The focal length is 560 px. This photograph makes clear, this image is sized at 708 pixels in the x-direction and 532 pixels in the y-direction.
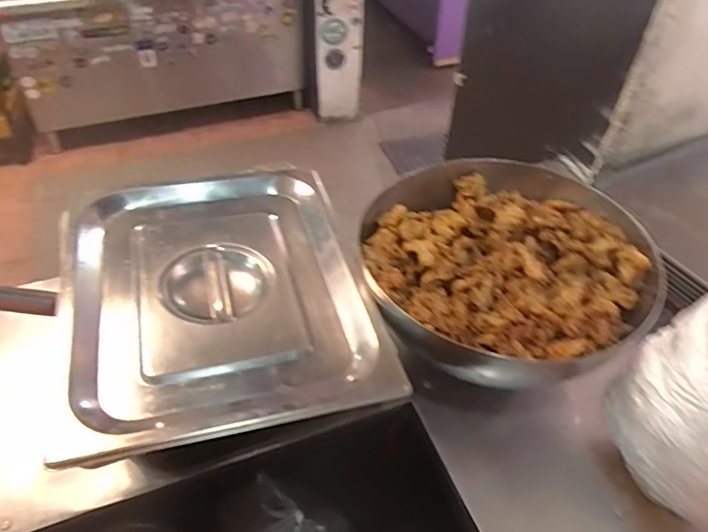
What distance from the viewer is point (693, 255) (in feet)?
2.20

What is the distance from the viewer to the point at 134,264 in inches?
20.98

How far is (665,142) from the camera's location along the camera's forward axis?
0.80 metres

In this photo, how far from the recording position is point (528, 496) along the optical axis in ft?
1.63

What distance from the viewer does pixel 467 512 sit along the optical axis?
49.4 centimetres

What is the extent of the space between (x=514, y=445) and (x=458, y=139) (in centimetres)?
71.1

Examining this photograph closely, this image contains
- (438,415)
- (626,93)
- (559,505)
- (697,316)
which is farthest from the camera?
(626,93)

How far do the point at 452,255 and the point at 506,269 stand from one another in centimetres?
5.5

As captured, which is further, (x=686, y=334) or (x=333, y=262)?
(x=333, y=262)

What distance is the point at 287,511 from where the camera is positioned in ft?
2.90

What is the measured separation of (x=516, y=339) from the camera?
0.50m

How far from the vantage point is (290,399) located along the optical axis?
0.43m

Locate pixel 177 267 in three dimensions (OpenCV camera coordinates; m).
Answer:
(-0.169, 0.002, 0.533)

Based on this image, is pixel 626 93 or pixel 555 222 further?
pixel 626 93

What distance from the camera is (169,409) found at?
0.42 meters

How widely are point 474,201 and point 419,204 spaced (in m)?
0.06

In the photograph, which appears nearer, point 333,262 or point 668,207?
point 333,262

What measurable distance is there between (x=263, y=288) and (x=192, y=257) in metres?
0.08

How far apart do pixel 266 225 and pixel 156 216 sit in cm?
11.4

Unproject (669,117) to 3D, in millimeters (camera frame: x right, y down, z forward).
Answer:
(428, -201, 759)

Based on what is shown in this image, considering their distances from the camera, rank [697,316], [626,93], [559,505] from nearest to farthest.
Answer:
[697,316]
[559,505]
[626,93]

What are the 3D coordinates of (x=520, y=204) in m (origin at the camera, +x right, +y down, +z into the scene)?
(0.183, -0.068, 0.614)

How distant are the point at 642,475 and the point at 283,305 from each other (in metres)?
0.33
